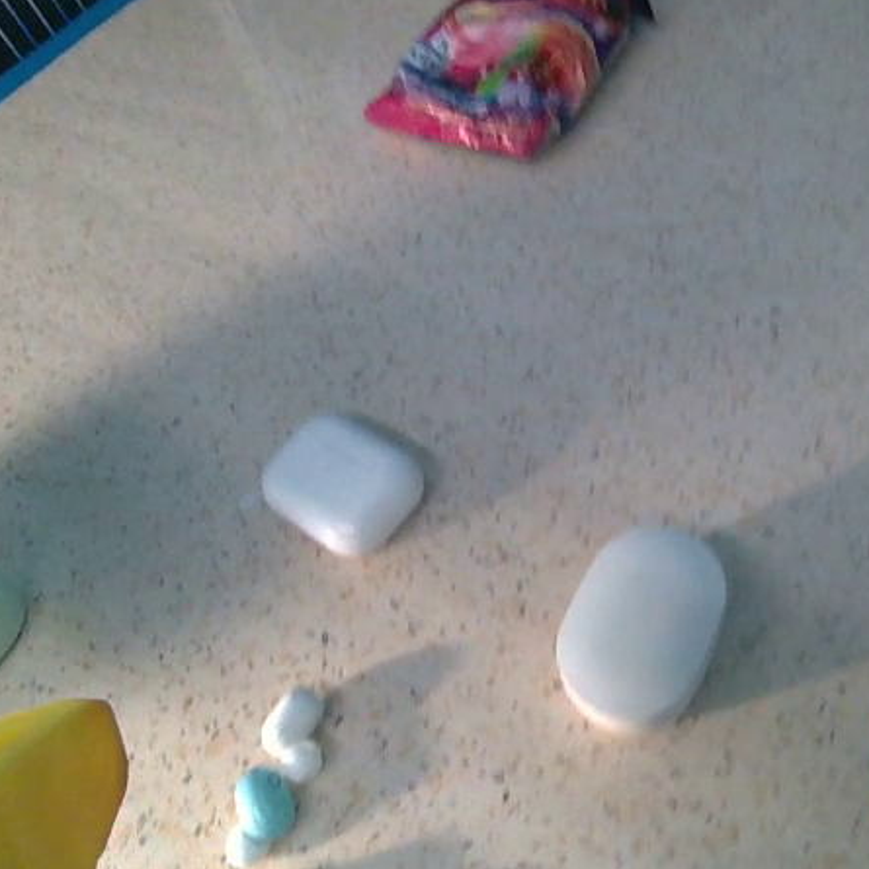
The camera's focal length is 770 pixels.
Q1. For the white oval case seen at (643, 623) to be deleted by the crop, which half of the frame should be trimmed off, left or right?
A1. Right.

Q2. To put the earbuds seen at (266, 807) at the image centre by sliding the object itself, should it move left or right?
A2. Right.

